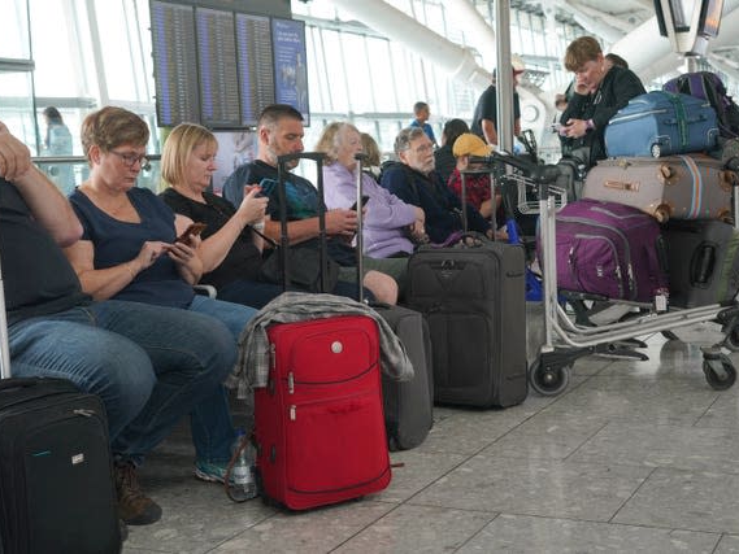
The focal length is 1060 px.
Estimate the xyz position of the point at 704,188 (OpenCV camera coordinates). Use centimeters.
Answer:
(140, -37, 445)

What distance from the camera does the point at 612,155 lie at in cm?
481

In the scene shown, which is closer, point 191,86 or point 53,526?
point 53,526

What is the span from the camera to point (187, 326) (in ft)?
9.26

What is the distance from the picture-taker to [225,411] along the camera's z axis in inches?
123

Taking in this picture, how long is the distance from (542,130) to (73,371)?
48.9ft

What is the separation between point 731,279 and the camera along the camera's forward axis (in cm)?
458

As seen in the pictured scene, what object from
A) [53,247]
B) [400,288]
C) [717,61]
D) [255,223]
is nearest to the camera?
[53,247]

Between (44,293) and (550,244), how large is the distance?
2.16 metres

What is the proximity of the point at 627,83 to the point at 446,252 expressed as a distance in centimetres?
192

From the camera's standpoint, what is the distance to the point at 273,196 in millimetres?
3829

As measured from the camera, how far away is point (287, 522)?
276 cm

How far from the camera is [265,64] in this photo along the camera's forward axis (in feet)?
17.6

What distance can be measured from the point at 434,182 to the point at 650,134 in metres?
1.16

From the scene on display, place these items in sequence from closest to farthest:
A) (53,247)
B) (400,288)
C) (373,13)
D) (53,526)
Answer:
(53,526)
(53,247)
(400,288)
(373,13)

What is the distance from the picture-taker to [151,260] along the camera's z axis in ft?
9.65

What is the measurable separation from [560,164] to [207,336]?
305cm

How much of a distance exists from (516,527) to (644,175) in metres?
2.21

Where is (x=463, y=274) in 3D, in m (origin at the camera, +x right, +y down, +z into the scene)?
(0.35, -0.01, 3.93)

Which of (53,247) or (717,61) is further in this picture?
(717,61)

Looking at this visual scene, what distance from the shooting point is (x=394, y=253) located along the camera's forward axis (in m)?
4.59

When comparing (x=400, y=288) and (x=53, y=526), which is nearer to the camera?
(x=53, y=526)

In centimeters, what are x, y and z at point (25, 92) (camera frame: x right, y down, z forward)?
(-140, -75, 431)
